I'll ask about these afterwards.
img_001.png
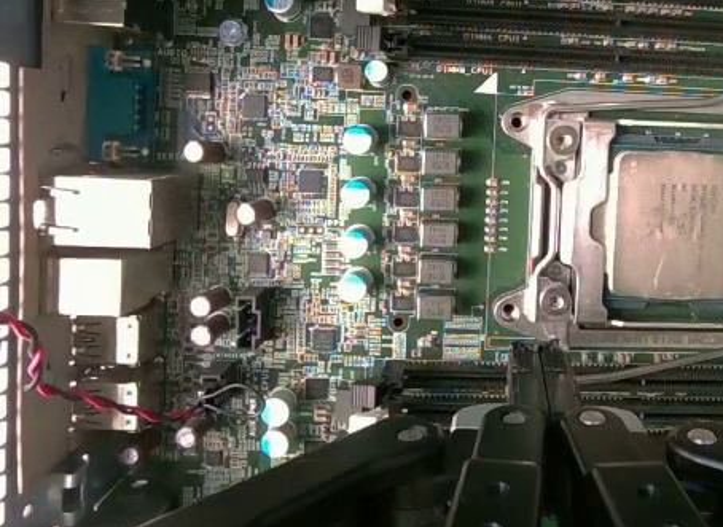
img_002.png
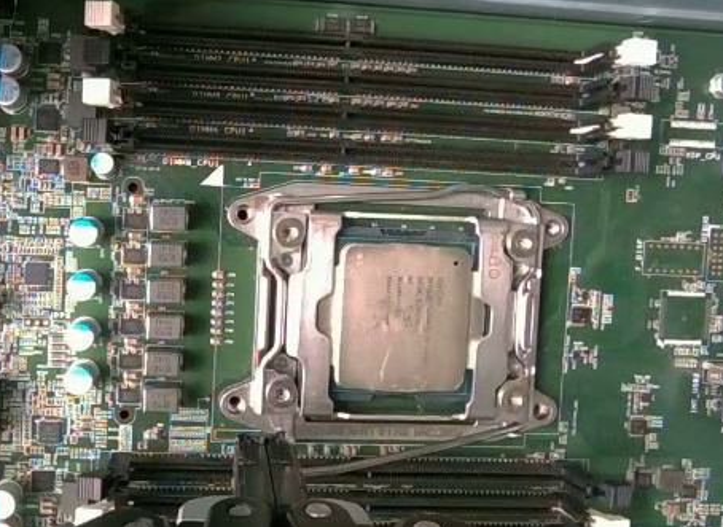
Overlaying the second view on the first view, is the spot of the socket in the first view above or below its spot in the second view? Above.
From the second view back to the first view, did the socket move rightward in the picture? Yes.
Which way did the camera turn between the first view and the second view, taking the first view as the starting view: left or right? Right.
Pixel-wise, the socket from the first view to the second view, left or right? Left.
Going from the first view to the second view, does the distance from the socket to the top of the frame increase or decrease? Increase.
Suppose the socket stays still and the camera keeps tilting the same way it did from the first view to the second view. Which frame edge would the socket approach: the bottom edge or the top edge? The bottom edge.
